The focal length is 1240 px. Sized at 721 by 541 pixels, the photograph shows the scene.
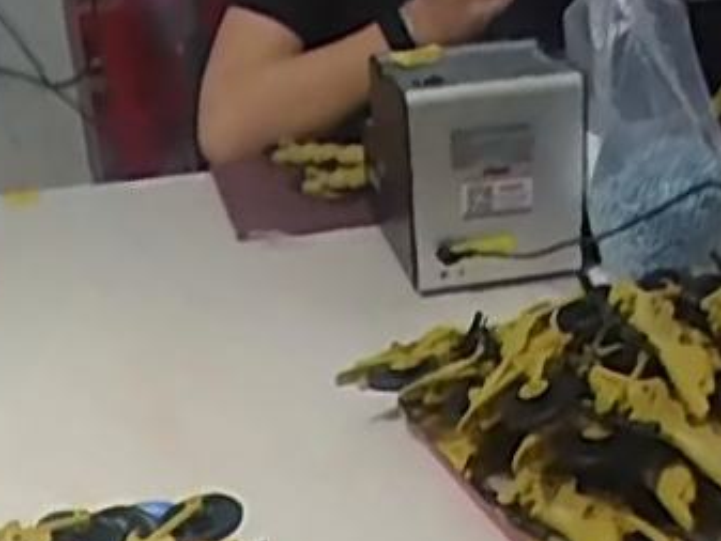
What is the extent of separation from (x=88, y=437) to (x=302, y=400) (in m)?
0.130

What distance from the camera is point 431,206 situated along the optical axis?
81.8cm

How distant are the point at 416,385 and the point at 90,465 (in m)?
0.202

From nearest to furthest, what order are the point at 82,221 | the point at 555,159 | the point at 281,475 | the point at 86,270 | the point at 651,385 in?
the point at 651,385 < the point at 281,475 < the point at 555,159 < the point at 86,270 < the point at 82,221

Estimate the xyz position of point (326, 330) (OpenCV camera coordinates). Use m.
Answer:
(-0.023, 0.041, 0.839)

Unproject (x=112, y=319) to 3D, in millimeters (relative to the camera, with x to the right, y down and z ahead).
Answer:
(-171, 34, 864)

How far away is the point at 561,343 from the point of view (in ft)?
2.054

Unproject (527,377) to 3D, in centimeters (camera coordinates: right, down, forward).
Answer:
(8.3, 5.3, 60.9)

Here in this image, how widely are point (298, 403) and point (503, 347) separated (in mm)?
157

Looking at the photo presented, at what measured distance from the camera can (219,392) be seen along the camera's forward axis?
78.0 centimetres

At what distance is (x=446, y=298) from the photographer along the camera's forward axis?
33.78 inches

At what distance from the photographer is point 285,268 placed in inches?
35.37

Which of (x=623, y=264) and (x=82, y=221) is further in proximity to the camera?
(x=82, y=221)

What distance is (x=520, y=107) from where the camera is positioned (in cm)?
80.2

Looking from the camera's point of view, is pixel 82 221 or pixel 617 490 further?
pixel 82 221

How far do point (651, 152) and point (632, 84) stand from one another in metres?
0.050

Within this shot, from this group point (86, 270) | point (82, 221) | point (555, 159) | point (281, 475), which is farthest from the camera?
point (82, 221)

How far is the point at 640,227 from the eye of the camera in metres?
0.802

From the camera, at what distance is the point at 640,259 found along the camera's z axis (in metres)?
0.816

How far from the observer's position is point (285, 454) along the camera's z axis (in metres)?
0.710

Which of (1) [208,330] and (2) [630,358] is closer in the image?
(2) [630,358]

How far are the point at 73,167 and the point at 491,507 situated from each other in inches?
70.68

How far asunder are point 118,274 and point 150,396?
0.522 feet
